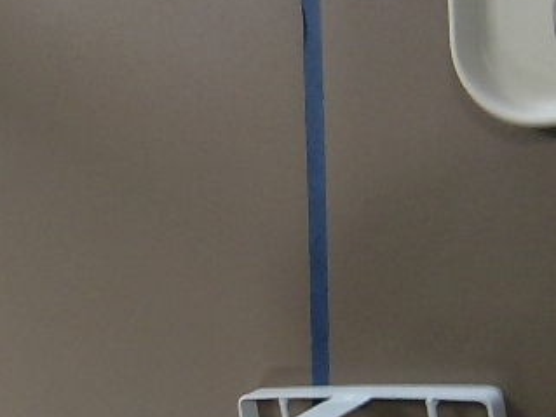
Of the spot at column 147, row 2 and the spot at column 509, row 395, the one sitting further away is the spot at column 147, row 2.
